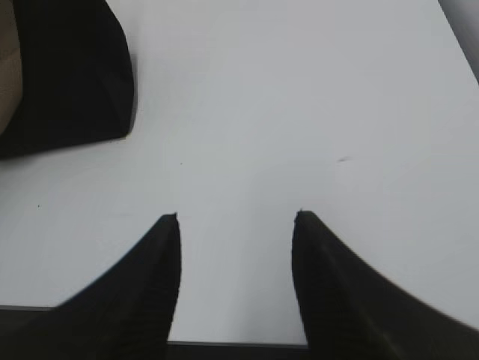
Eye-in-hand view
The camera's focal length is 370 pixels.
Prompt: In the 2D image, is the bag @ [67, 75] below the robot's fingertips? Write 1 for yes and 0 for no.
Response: 0

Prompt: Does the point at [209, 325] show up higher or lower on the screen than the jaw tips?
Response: lower

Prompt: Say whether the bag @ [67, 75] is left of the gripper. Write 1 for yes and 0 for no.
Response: 1

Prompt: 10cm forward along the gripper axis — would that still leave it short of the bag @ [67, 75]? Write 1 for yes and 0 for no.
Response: 1

